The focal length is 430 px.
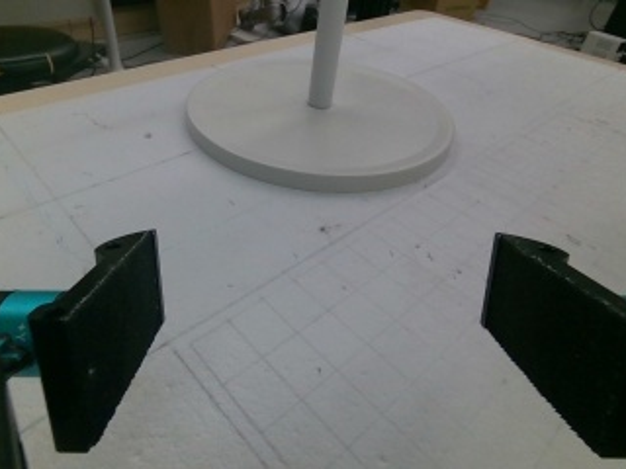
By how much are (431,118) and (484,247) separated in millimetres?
143

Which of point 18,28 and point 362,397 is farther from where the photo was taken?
point 18,28

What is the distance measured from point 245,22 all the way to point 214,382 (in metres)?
2.751

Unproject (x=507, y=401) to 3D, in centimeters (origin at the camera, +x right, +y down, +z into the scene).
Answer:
(7.7, 6.6, 17.4)

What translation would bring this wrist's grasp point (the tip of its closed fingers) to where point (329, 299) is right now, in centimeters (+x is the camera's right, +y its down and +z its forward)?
(0.6, 2.4, 9.0)

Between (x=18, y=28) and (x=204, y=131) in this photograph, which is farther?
(x=18, y=28)

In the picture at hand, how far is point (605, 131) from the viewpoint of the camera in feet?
1.287

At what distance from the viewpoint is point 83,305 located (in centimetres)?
6.8

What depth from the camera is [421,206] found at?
27.3cm

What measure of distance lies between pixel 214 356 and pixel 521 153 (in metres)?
0.290

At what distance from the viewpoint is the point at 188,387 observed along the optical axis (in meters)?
0.160

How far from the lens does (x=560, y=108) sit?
426mm

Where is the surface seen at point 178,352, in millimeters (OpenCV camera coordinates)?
(-55, 49, 171)

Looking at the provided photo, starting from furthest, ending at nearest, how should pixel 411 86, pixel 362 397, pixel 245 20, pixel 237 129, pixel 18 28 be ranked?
pixel 245 20 → pixel 18 28 → pixel 411 86 → pixel 237 129 → pixel 362 397

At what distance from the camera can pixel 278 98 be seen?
1.142 feet

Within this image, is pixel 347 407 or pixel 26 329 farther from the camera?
pixel 347 407

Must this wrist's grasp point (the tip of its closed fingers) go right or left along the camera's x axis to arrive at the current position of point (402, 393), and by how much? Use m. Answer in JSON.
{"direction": "right", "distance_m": 0.034}

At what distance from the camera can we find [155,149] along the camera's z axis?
0.291 metres

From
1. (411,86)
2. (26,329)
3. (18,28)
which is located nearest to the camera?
(26,329)

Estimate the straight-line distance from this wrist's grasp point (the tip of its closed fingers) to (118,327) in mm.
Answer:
53

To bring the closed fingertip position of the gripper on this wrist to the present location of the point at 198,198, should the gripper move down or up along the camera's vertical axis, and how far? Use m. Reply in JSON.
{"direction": "up", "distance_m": 0.029}

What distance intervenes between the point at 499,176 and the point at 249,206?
0.183 meters

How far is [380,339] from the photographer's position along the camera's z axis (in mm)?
189

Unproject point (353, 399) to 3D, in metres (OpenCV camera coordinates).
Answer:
(0.015, 0.064, 0.165)

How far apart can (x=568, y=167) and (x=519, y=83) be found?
181 millimetres

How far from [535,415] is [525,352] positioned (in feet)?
0.365

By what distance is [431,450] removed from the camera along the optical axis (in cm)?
15.5
